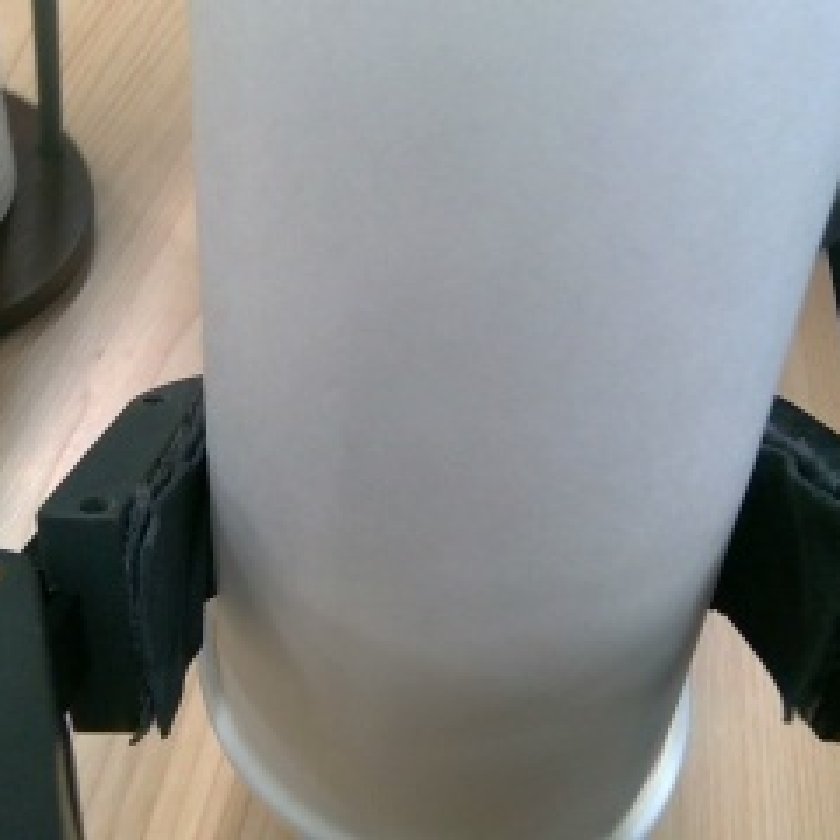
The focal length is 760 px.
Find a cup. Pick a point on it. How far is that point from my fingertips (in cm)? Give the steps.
Where the fingertips would meet: pixel (442, 433), depth ≈ 11.2 cm
Cup: pixel (474, 404), depth ≈ 6.1 cm
Forward = object depth - fingertip depth = 6.1 - 11.2 = -5.1 cm
Right of the fingertips ≈ -0.2 cm
Down from the fingertips ≈ -0.3 cm
Total distance = sqrt(forward^2 + right^2 + down^2) = sqrt((-5.1)^2 + (-0.2)^2 + (-0.3)^2) = 5.1 cm
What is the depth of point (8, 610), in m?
0.06
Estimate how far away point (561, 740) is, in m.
0.08
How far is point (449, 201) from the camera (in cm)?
5.4
